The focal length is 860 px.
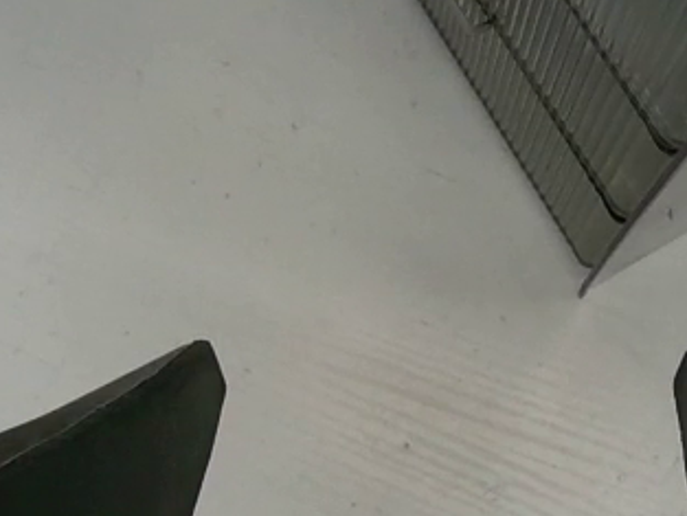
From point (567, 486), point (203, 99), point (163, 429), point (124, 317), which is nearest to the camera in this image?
point (163, 429)

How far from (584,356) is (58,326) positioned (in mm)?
189

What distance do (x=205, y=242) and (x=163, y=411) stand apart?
0.203 metres

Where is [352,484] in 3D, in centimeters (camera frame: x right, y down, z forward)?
(0.3, 7.8, 29.8)

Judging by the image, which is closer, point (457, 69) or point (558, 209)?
point (558, 209)

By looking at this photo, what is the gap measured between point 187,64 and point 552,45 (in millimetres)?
159

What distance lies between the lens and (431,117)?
13.50 inches

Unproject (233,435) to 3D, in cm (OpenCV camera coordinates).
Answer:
(-3.7, 6.2, 30.6)

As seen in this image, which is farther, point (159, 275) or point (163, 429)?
point (159, 275)

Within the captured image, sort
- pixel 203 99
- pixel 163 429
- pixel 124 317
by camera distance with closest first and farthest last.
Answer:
pixel 163 429 → pixel 124 317 → pixel 203 99

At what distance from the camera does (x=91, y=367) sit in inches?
12.49

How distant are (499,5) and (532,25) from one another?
0.86 inches

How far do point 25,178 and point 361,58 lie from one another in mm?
135

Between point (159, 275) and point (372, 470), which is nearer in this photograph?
point (372, 470)

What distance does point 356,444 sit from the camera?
0.993 ft

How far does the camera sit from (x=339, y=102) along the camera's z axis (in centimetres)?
34.7

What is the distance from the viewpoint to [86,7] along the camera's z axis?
0.366 m

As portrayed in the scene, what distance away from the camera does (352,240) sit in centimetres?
32.8

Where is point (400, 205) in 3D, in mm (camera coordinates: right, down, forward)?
(22, -20, 331)

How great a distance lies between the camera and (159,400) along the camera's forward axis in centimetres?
12.9

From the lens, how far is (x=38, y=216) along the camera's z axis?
1.106 feet

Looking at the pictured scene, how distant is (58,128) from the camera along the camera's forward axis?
0.349m

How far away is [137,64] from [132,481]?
0.264 meters
